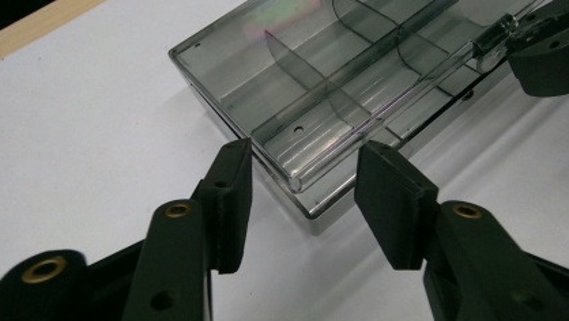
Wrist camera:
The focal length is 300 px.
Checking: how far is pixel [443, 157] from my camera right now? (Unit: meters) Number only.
0.163
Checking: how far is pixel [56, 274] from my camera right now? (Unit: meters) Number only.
0.055
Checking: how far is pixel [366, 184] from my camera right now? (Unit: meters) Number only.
0.098
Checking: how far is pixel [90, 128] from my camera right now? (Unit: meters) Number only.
0.213
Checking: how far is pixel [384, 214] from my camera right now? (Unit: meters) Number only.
0.089
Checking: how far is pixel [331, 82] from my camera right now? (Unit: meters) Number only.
0.174
